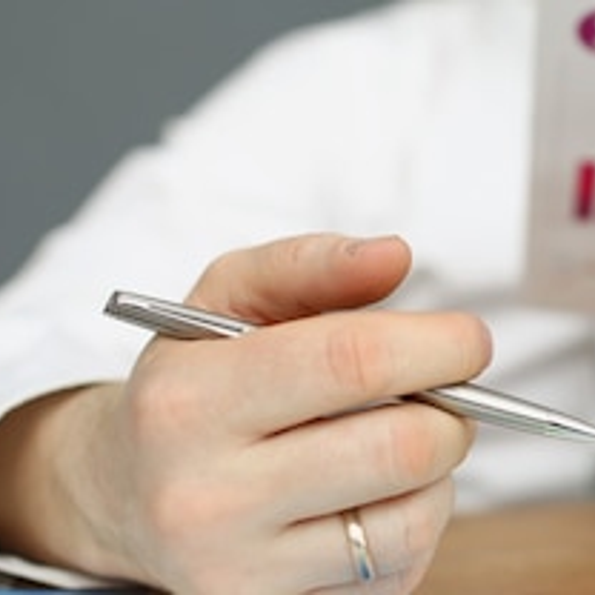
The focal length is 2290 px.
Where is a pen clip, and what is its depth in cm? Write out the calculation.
Pixel: (173, 318)
Endpoints: (107, 304), (250, 330)
Apparent span = sqrt((250 - 107)**2 + (330 - 304)**2) = 145 px
Real span ~ 3.9 cm
Distance = focal length * real span / apparent span = 2290 * 3.9 / 145 = 61.6 cm
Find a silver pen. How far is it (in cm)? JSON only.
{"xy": [439, 396], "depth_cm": 60.7}
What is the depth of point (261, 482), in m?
0.602
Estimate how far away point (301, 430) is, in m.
0.602
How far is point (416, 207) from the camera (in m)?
1.093
